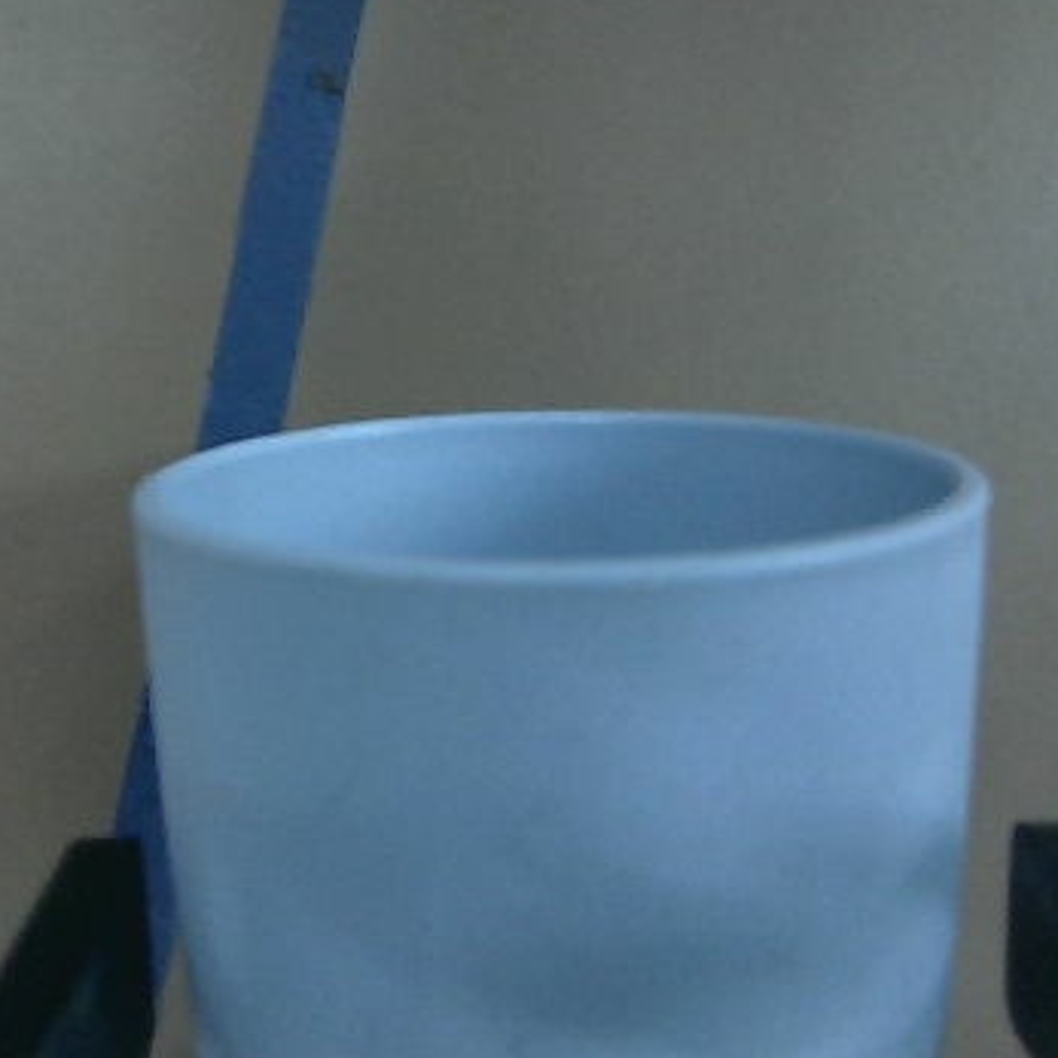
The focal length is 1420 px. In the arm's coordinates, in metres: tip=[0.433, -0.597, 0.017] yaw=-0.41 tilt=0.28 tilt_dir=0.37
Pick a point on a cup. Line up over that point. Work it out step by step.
Cup: pixel (568, 748)
Spot straight below the gripper: (569, 865)
Offset right in the image ≈ -0.013 m
Offset up in the image ≈ 0.022 m
Image right, in the arm's axes = (cos(yaw), sin(yaw)) = (cos(-0.41), sin(-0.41)) = (0.917, -0.399)
Image up, in the arm's axes = (-sin(yaw), cos(yaw)) = (0.399, 0.917)
Move = offset right × image right + offset up × image up = -0.013 × (0.917, -0.399) + 0.022 × (0.399, 0.917) = (-0.003, 0.025) m
Target = tip + move = (0.433, -0.597) + (-0.003, 0.025) = (0.430, -0.572) m
Distance to move = √((-0.003)² + 0.025²) = 0.025 m
Already lined up (within 0.02 m)? 0.025 ≥ 0.02, so no
